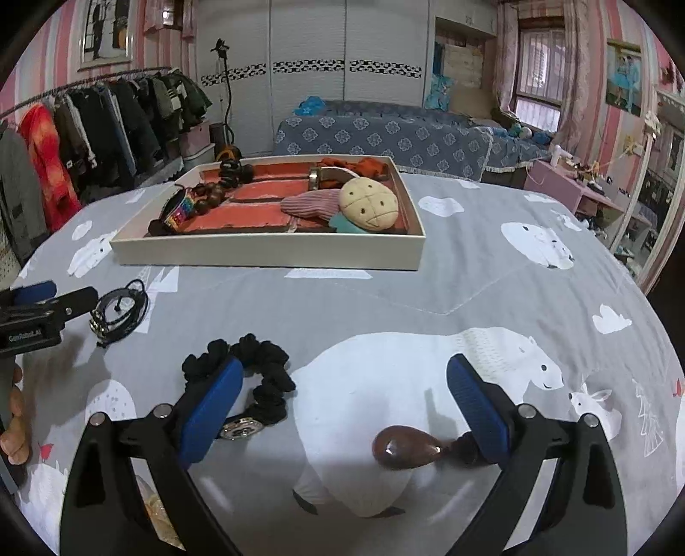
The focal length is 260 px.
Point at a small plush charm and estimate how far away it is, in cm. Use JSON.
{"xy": [367, 203], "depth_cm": 23.6}
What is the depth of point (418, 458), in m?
0.106
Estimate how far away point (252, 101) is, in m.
2.641
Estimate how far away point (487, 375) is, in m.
0.140
